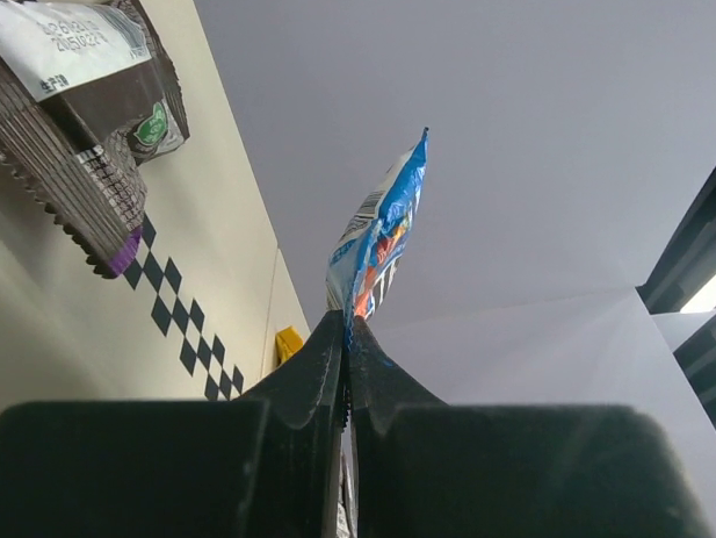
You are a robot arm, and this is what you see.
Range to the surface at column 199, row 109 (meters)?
~0.248 m
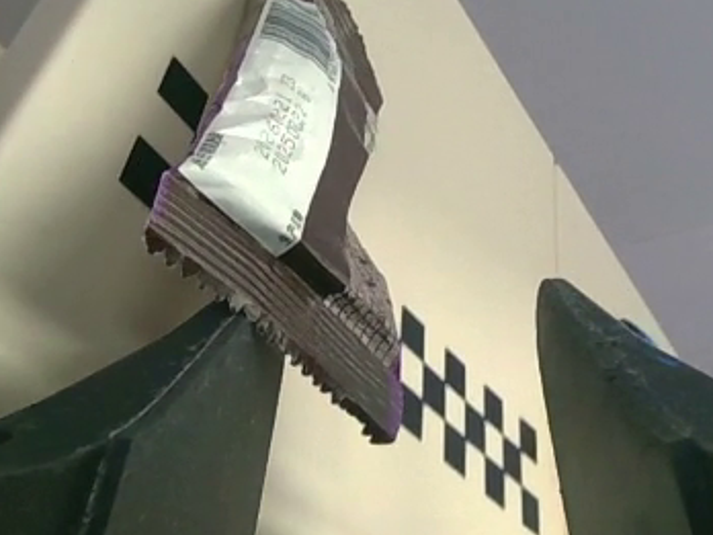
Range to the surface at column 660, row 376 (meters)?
~0.094 m
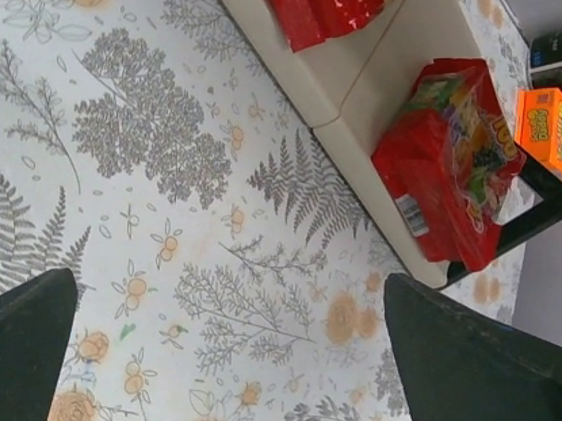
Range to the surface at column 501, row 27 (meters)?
~0.718 m
